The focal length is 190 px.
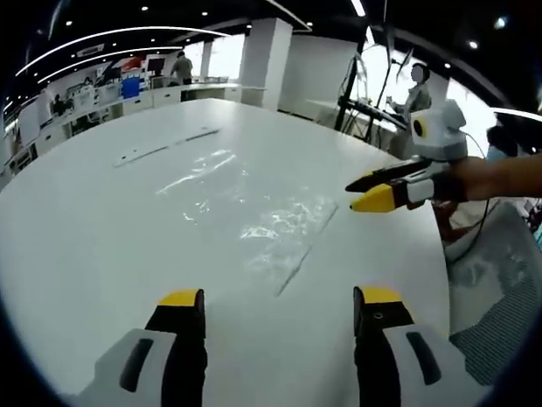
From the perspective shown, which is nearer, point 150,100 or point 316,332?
point 316,332

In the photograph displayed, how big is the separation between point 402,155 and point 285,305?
204.2cm

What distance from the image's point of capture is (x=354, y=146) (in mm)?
578

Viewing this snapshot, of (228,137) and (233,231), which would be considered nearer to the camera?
(233,231)

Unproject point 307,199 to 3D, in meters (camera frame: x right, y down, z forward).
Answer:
(0.055, -0.005, 0.279)

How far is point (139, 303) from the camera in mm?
117

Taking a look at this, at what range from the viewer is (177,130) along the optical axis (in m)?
0.456

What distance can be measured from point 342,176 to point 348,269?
229 millimetres

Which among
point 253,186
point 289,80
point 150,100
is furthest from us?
point 289,80

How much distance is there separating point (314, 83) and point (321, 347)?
4.955 meters

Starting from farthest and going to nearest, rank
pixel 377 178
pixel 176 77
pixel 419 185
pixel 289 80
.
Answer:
pixel 289 80 → pixel 176 77 → pixel 377 178 → pixel 419 185

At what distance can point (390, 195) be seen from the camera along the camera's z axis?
0.183 m

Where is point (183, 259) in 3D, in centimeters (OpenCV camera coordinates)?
(-8.9, 5.6, 16.6)

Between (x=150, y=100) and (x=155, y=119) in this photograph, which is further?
(x=150, y=100)

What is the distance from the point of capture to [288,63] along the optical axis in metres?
3.836

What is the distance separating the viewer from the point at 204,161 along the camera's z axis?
1.075 feet

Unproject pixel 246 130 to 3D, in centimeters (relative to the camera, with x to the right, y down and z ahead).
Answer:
(-7.1, -21.1, 50.9)

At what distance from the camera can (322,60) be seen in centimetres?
345.8

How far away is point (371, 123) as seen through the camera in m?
1.452

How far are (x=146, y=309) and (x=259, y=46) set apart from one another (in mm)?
4814

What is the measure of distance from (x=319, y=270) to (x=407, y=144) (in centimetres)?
194.7

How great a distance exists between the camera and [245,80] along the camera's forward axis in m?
3.773

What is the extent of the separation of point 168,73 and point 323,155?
538.4cm
